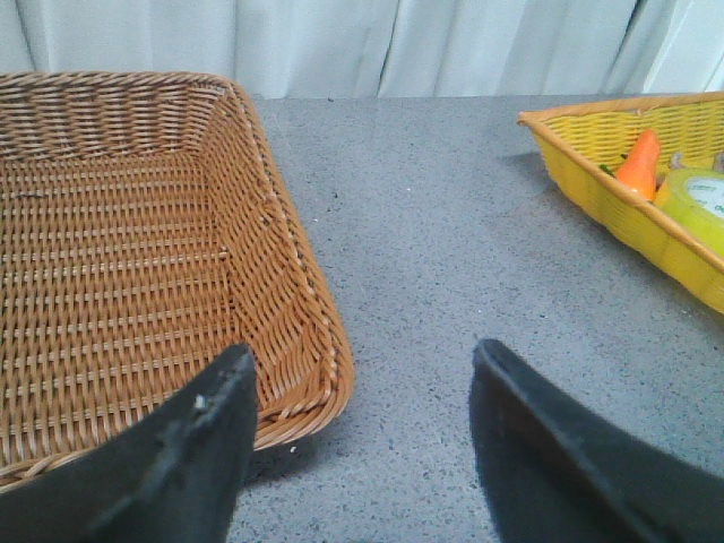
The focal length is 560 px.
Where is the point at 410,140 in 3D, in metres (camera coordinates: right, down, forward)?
(0.049, -0.112, 0.577)

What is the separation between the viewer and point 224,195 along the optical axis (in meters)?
0.402

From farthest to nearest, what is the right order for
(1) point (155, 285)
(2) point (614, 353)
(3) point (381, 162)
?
(3) point (381, 162) → (2) point (614, 353) → (1) point (155, 285)

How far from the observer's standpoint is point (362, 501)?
27.6cm

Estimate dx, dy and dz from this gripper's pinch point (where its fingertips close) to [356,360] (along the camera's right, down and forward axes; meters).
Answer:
(-0.003, 0.035, 0.227)

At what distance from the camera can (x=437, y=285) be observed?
1.347ft

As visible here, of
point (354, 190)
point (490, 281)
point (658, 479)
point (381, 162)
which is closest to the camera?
point (658, 479)

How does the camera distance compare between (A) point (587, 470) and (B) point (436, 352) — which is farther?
(B) point (436, 352)

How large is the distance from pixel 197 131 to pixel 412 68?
0.281 meters

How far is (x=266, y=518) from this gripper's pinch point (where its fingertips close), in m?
0.179

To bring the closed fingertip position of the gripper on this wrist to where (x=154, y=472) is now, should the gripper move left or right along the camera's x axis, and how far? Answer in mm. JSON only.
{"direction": "left", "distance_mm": 23}

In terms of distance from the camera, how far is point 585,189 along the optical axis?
0.480 metres

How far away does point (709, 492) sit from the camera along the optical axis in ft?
0.201

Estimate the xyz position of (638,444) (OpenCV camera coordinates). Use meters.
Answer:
(0.037, 0.026, 0.075)

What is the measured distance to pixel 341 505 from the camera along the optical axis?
273mm

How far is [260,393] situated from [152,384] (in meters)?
0.056

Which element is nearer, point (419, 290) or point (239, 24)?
point (419, 290)

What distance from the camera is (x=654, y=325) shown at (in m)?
0.414

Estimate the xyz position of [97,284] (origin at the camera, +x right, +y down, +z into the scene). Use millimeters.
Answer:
(-160, 21, 338)

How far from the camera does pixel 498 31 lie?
25.60 inches

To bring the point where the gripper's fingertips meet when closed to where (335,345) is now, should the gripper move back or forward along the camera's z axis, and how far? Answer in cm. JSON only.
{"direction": "forward", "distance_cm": 14.6}

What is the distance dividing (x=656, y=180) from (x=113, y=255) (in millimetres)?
463

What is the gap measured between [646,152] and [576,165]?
0.406ft

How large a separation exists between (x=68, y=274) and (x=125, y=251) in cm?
3.6

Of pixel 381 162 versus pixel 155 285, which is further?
pixel 381 162

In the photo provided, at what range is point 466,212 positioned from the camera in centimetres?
49.2

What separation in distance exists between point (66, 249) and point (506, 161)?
1.348 feet
